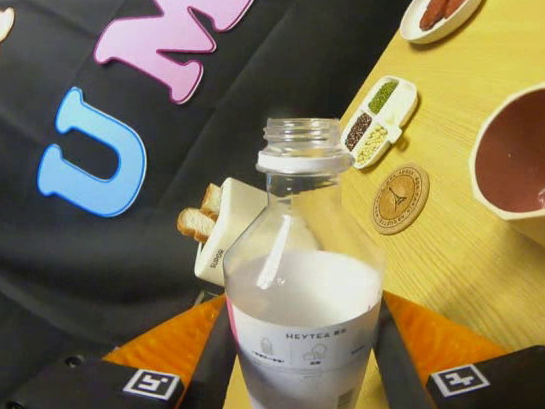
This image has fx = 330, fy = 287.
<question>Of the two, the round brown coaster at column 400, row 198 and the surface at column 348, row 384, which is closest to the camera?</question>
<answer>the surface at column 348, row 384</answer>
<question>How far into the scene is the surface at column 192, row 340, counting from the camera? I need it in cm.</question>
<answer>11.0 cm</answer>
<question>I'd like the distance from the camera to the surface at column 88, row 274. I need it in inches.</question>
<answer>31.4 in</answer>
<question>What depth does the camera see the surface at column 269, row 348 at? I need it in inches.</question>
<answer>4.3 in</answer>
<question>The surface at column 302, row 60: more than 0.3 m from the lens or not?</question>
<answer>yes</answer>
